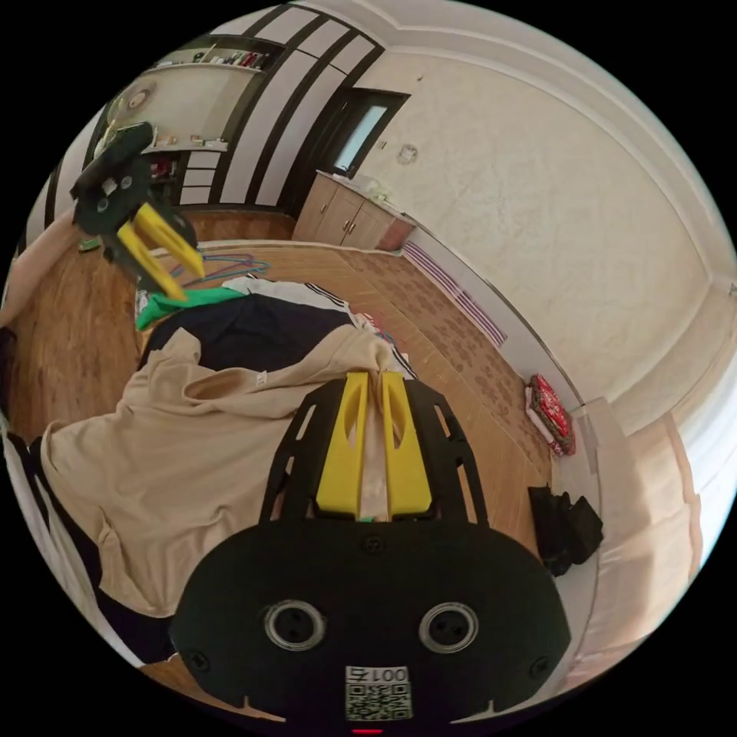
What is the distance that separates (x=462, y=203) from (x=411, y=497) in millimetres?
2147

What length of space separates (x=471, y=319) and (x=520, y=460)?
122.8cm

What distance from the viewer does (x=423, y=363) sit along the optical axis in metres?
0.901

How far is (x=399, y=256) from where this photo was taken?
1779mm

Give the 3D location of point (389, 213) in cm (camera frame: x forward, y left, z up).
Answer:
(140.1, -14.5, 128.1)

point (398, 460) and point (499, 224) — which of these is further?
point (499, 224)

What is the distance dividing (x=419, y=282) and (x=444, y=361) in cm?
87.7

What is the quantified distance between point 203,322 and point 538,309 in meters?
2.022

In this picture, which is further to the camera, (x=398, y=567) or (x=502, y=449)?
(x=502, y=449)

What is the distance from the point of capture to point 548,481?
3.021 feet

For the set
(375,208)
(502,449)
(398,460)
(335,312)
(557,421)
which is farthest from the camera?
(375,208)

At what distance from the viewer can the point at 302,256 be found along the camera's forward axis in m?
0.936

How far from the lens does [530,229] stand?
1.163 m

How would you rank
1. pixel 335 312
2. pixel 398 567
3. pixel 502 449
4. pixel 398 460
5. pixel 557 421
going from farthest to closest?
pixel 557 421 → pixel 502 449 → pixel 335 312 → pixel 398 460 → pixel 398 567

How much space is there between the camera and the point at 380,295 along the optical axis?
108.4 centimetres

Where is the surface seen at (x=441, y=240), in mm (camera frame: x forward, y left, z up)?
(1615, -614, 1193)

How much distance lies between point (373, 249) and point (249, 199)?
203.3cm

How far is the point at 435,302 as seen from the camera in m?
1.482

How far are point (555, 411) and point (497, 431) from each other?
713 mm

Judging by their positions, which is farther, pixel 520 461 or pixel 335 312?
pixel 520 461

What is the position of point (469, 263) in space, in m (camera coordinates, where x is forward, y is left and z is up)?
(1.563, -0.830, 0.953)

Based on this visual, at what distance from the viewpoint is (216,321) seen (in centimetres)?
41.0

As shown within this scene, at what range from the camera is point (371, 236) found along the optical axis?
156.4 centimetres
